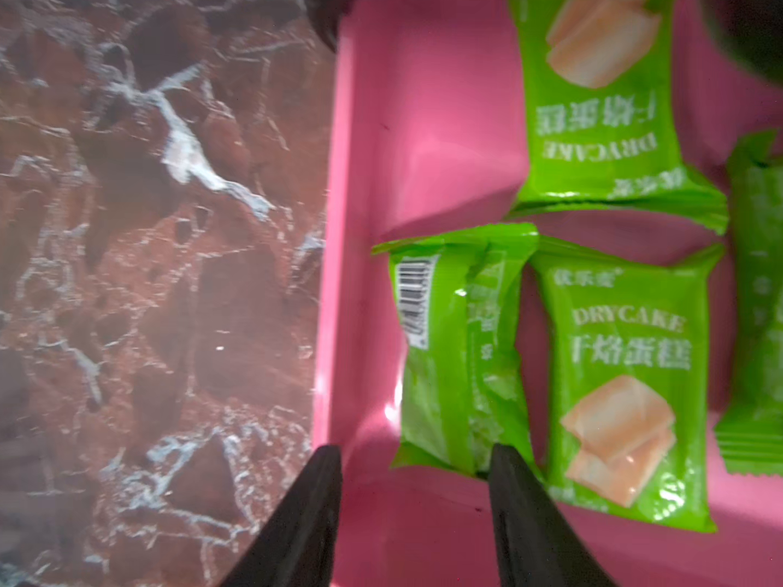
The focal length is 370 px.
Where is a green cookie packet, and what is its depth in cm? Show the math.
Position in the image: (628, 312)
Edge pixels: (620, 516), (626, 261)
Size in pixels = √((626 - 620)² + (516 - 261)²) = 255 px
Real size ≈ 6.6 cm
Distance = focal length × real size / size in pixels = 370 × 6.6 / 255 = 9.6 cm
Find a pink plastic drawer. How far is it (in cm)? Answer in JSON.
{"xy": [428, 139], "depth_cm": 12.6}
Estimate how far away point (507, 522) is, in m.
0.080
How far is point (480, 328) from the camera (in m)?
0.103
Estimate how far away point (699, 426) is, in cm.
9.7
